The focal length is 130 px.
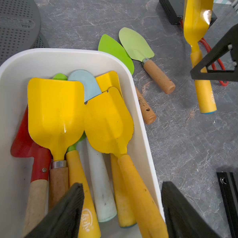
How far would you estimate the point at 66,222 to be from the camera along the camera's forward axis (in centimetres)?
7.7

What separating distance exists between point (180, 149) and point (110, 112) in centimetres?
14.8

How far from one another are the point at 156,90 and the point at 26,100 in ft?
0.76

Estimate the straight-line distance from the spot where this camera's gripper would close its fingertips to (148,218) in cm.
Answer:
5.8

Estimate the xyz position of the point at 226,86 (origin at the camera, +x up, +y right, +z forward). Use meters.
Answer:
(0.079, 0.276, 0.337)

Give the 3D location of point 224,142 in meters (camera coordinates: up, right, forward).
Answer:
(-0.045, 0.218, 0.273)

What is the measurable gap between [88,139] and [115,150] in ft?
0.13

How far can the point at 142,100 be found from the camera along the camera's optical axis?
0.23 meters

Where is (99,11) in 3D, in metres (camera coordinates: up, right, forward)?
(0.250, -0.048, 0.325)

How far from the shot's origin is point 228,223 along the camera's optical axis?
0.713ft

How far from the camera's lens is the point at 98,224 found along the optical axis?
155 millimetres

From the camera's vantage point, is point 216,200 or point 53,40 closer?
point 216,200

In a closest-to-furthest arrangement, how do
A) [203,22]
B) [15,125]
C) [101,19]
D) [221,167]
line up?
[15,125] → [203,22] → [221,167] → [101,19]

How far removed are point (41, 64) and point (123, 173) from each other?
16.8 cm

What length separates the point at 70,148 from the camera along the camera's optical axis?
0.18 m

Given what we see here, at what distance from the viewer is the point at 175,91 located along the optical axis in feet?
0.95

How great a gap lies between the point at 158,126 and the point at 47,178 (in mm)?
190

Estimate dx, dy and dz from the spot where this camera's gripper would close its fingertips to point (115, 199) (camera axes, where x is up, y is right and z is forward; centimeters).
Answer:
(-4.7, -0.5, 7.4)

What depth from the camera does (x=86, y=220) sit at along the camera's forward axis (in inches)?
5.85

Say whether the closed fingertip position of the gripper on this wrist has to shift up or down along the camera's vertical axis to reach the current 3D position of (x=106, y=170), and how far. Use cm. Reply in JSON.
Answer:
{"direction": "down", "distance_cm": 1.9}

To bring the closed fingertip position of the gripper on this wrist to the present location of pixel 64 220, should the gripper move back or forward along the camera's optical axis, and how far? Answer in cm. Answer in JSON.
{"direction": "back", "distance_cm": 2.3}

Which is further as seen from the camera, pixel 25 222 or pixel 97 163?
pixel 97 163

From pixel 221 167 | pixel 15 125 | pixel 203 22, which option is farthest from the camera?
pixel 221 167

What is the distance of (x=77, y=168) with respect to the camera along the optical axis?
176 millimetres

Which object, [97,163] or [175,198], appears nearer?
[175,198]

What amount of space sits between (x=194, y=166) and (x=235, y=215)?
0.08 meters

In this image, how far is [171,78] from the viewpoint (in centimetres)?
30.2
